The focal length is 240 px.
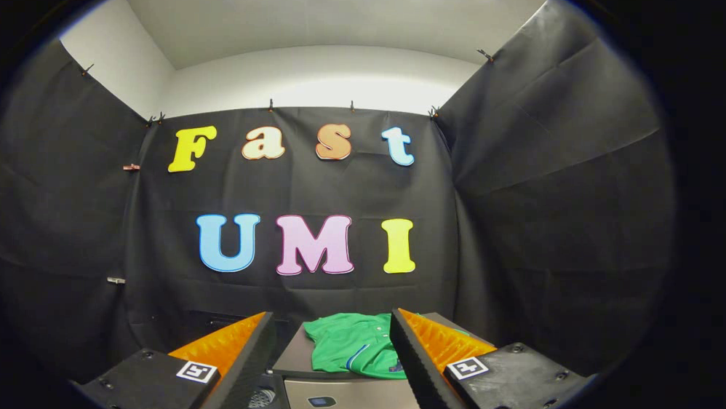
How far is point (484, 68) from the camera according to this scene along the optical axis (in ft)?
3.072

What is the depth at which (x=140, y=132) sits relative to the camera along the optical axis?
3.308 ft

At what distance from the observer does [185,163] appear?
108.2 centimetres

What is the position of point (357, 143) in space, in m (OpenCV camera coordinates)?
(-0.025, -0.402, 1.336)

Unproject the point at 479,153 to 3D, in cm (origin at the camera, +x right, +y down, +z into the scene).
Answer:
(59.3, -29.9, 108.5)

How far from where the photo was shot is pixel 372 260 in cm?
110.8

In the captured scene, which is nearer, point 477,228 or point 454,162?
point 477,228

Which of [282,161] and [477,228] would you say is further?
[282,161]

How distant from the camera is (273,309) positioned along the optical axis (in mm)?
926

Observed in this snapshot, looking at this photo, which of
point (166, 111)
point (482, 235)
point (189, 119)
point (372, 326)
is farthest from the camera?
point (166, 111)

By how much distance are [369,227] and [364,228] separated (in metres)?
0.030

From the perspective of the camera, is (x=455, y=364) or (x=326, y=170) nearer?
(x=455, y=364)

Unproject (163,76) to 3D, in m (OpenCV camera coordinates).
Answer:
(-2.029, -1.643, 1.462)

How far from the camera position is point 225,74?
5.267 feet

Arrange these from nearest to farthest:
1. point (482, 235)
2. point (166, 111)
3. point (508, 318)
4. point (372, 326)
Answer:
point (372, 326)
point (508, 318)
point (482, 235)
point (166, 111)

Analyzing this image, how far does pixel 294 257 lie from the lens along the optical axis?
1.039 metres

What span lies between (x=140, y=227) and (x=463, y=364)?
1.502m

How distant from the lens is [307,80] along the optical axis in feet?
5.363

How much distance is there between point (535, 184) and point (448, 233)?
0.562m

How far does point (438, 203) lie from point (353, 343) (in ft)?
3.256

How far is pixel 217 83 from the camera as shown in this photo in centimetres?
155.4

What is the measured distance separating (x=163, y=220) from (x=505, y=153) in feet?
5.673

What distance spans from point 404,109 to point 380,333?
64.72 inches
